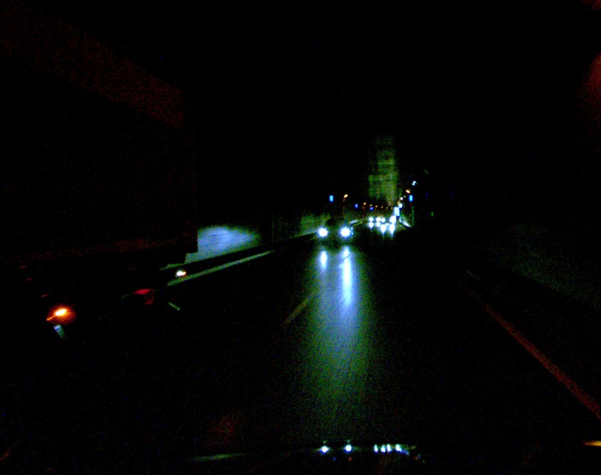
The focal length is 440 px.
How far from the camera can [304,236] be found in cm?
3122

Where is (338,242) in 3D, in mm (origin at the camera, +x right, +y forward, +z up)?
(2310, 26538, -323)

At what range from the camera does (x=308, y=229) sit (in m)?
34.0

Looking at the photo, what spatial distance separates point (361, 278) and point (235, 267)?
17.0 feet

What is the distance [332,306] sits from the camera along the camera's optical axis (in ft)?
27.3

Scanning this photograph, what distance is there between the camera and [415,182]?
36.4 m

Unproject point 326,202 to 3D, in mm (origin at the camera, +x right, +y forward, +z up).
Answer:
(2620, 42979, 3423)

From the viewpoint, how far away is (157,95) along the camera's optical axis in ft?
14.4

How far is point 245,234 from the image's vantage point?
19565mm

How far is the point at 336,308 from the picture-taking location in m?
8.07

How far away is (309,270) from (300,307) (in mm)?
5507

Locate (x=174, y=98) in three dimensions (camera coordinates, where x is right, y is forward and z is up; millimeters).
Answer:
(-1242, 4782, 1418)

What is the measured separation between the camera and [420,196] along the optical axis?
121 feet

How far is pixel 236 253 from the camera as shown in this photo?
61.0 feet
